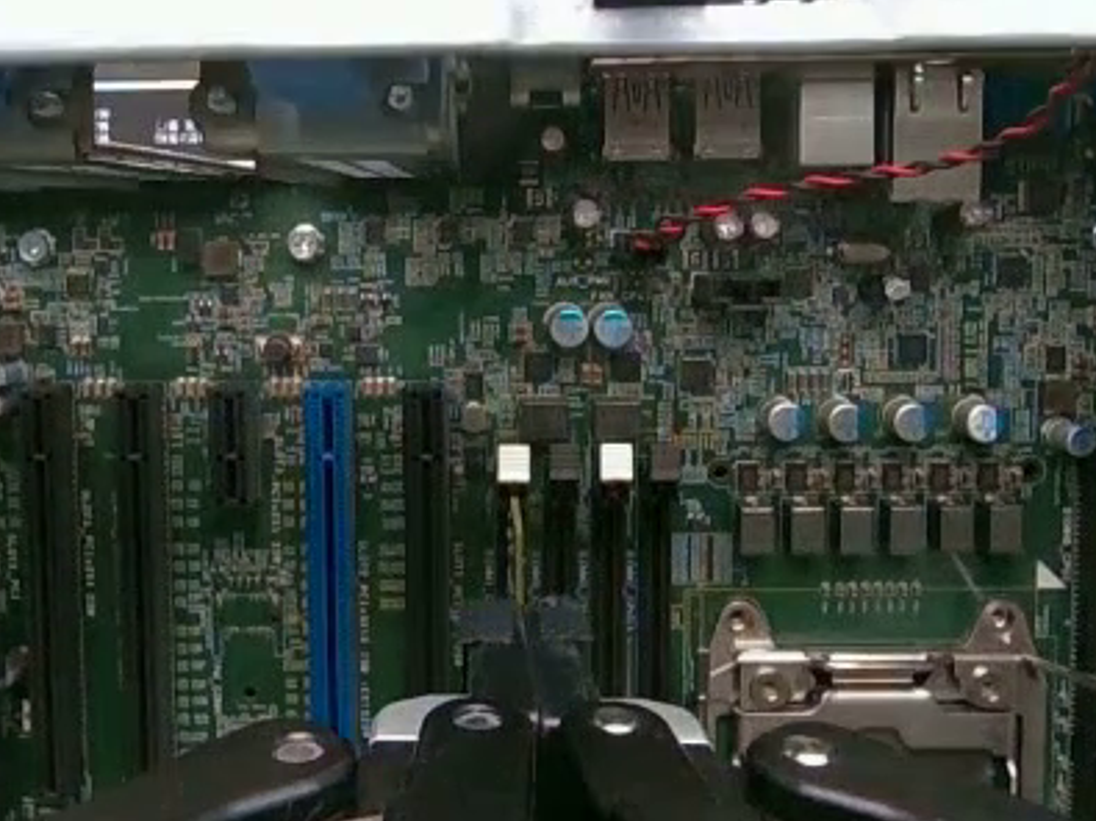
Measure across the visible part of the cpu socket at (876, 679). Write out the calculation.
Actual size ≈ 7.3 cm
Endpoints: (709, 659), (1045, 701)
Apparent size = √((1045 - 709)² + (701 - 659)²) = 339 px
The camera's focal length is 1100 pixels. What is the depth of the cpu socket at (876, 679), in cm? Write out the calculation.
Depth = focal length × actual size / apparent size = 1100 × 7.3 / 339 = 23.7 cm
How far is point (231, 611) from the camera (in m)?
0.239
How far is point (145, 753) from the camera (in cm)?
23.7
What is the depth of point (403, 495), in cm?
23.5
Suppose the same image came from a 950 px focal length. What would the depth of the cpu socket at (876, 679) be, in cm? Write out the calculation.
Depth = focal length × actual size / apparent size = 950 × 7.3 / 339 = 20.5 cm
